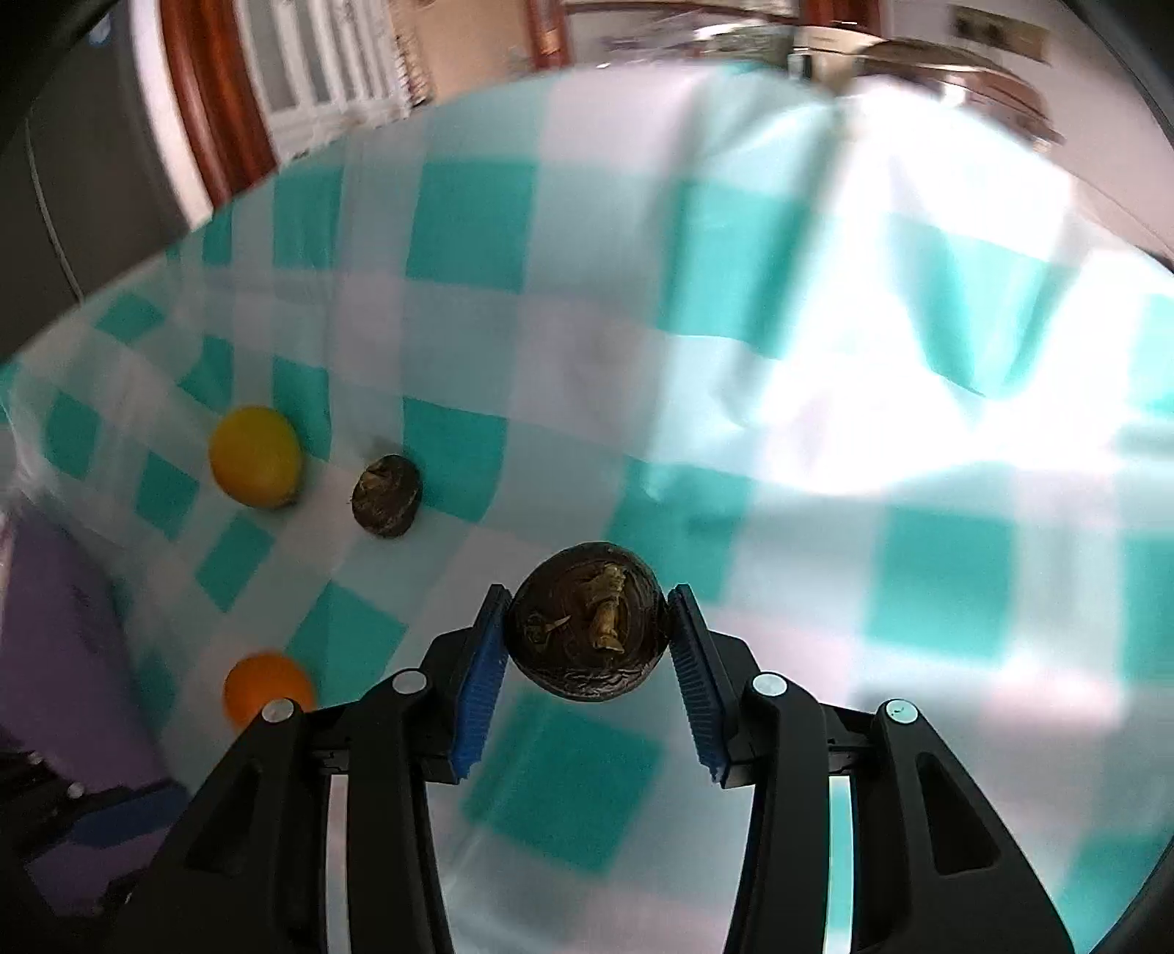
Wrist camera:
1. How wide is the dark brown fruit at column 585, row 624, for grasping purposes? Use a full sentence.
The dark brown fruit at column 585, row 624 measures 3.8 centimetres across.
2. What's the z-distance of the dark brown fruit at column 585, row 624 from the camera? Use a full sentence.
The dark brown fruit at column 585, row 624 sits 9.8 centimetres from the camera.
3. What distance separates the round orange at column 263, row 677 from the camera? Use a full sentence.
Relative to the camera, the round orange at column 263, row 677 sits at a depth of 13.7 centimetres.
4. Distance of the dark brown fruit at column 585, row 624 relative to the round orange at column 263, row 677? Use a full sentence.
In the real scene, the round orange at column 263, row 677 and the dark brown fruit at column 585, row 624 are separated by 14.6 centimetres, point to point.
